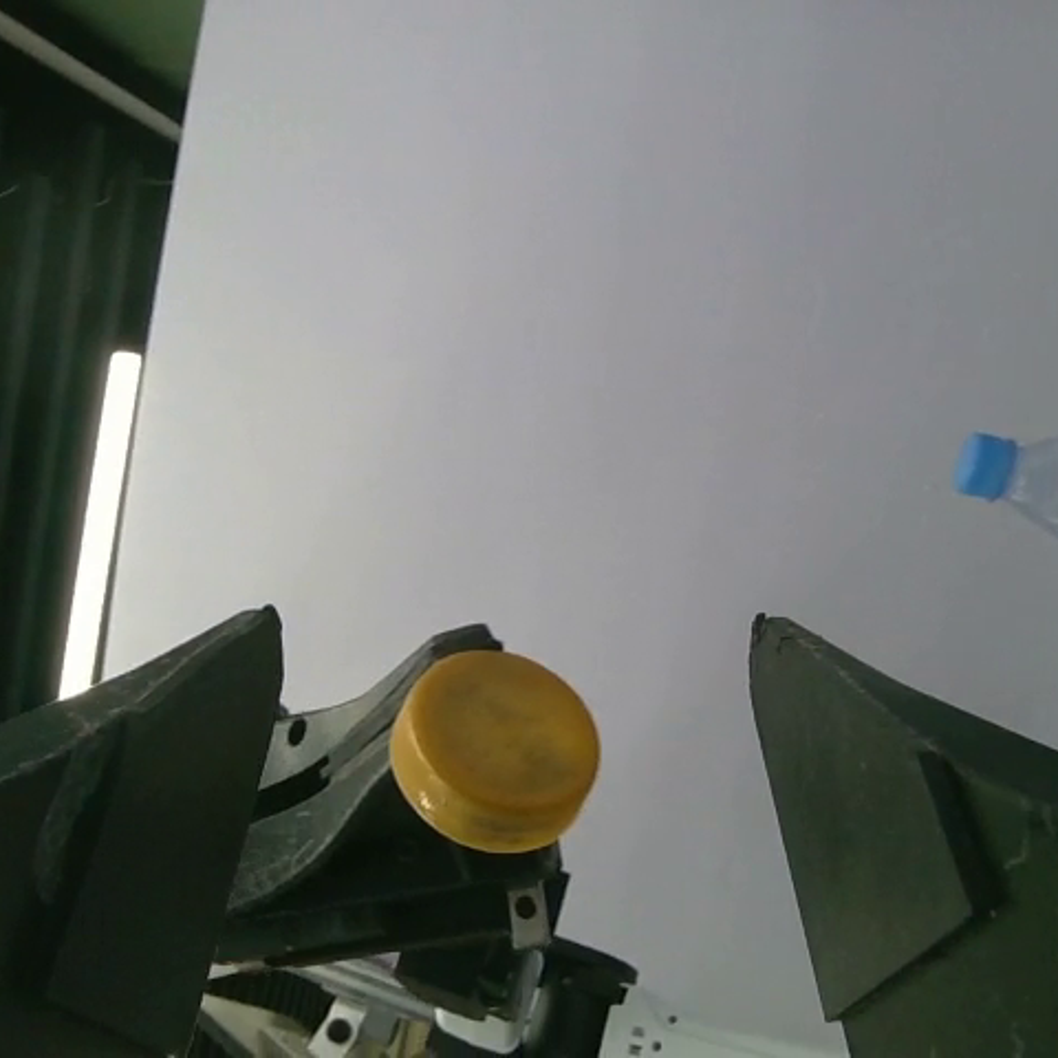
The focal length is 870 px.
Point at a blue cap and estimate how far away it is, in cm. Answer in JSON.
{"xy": [990, 457], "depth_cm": 42.5}
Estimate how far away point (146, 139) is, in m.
2.14
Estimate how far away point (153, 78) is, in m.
1.93
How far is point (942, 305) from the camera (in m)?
0.70
